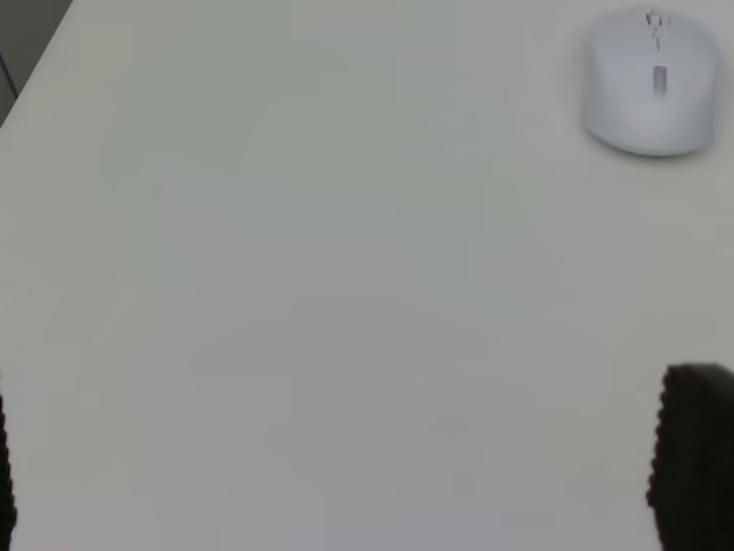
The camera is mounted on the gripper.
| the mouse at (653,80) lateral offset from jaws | Right: 0.153 metres |
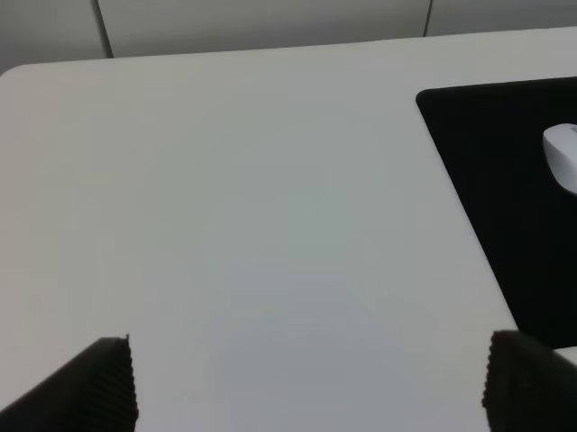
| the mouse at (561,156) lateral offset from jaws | Right: 0.230 metres |
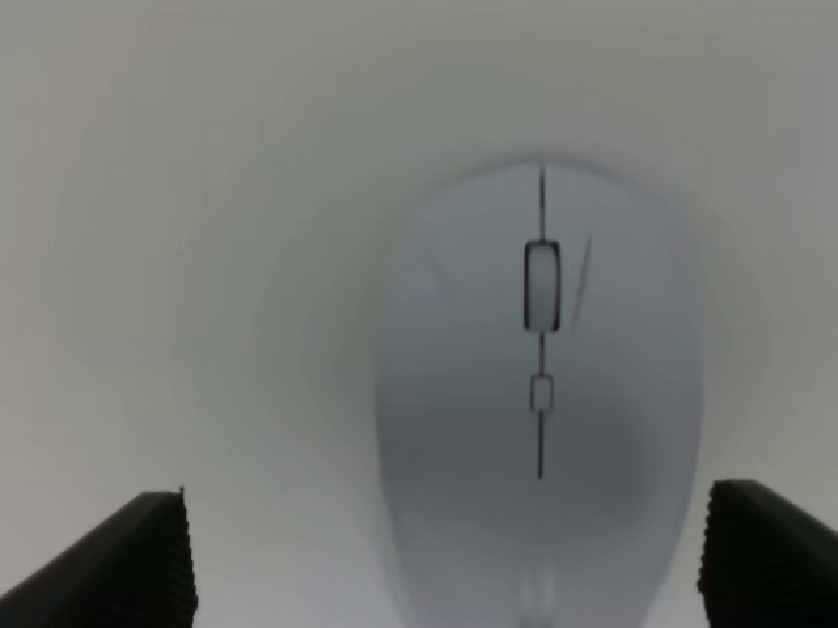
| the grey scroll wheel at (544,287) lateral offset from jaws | Right: 0.019 metres |
